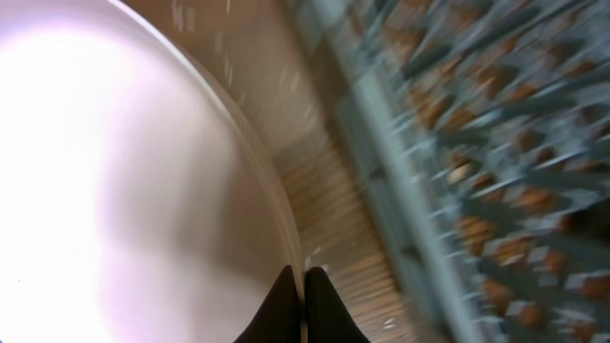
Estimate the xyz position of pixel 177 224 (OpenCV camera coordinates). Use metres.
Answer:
(-0.047, 0.020, 0.115)

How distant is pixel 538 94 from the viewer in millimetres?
238

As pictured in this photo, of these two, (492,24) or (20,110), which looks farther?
(492,24)

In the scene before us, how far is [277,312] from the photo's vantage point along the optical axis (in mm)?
65

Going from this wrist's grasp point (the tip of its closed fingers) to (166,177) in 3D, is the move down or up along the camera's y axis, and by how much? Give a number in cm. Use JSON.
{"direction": "up", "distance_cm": 3.2}

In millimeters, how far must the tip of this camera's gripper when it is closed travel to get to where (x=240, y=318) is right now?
38

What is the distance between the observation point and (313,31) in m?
0.23

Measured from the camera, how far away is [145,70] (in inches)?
4.04

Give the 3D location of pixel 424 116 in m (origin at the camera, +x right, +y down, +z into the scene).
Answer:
(0.095, -0.042, 0.239)

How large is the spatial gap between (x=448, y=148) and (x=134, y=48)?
22.0cm

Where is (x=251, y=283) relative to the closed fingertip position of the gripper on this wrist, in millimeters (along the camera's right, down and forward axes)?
(-18, 6, 18)

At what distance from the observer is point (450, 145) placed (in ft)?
0.79

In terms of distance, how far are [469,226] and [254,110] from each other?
0.19 metres

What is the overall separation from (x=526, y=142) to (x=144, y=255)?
27.2 centimetres

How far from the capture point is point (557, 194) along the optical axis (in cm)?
24.2

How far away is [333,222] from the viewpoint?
24.3 centimetres

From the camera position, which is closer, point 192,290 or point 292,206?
point 192,290

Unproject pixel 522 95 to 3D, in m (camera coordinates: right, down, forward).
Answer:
(0.172, -0.058, 0.238)

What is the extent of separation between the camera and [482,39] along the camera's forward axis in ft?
0.78

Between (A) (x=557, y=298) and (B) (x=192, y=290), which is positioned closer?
(B) (x=192, y=290)

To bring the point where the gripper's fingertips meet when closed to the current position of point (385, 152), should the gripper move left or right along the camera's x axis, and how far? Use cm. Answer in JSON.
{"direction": "right", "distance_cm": 6.5}

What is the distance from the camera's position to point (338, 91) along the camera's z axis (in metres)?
0.24

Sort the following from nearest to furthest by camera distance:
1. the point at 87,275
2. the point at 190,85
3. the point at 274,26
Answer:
the point at 190,85 < the point at 87,275 < the point at 274,26

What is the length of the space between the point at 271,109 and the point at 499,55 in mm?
182

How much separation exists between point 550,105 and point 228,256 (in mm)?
267

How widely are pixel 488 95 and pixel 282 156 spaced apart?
0.17m

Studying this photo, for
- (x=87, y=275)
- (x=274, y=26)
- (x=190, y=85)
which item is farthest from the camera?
(x=274, y=26)
